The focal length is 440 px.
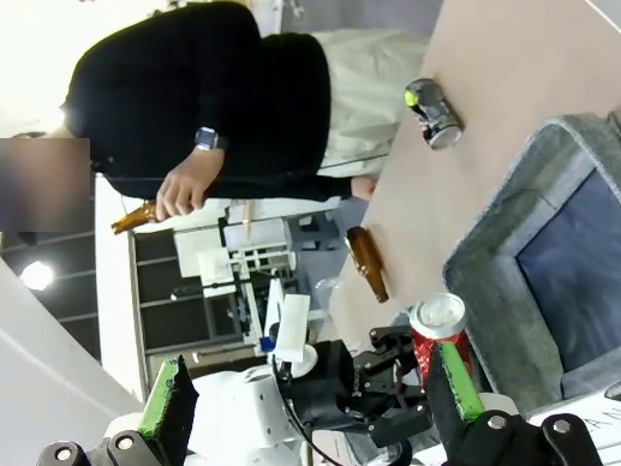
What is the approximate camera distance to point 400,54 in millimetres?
889

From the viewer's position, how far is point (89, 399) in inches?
135.01

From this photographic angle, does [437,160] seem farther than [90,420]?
No

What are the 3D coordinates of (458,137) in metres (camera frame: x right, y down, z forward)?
(0.218, -0.142, 0.612)

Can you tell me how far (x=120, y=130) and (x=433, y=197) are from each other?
2.008 ft

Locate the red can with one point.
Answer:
[439,322]

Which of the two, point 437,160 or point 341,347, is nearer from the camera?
point 341,347

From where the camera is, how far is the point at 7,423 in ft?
6.408

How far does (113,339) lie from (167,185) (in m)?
5.032

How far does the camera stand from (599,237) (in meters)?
0.384

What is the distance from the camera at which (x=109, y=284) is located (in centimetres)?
536.4

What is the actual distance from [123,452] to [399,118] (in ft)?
3.083

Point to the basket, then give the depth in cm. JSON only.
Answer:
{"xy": [494, 278], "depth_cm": 53.1}

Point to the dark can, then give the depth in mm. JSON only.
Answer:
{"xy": [434, 112], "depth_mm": 601}

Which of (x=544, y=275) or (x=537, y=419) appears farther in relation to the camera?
(x=544, y=275)

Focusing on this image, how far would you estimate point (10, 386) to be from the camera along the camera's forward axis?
7.004 feet

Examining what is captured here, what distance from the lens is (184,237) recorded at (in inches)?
236.31

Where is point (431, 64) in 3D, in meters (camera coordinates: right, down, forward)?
(0.195, -0.271, 0.650)

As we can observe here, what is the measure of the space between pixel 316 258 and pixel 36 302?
104.76 inches

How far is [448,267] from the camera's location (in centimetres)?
52.0
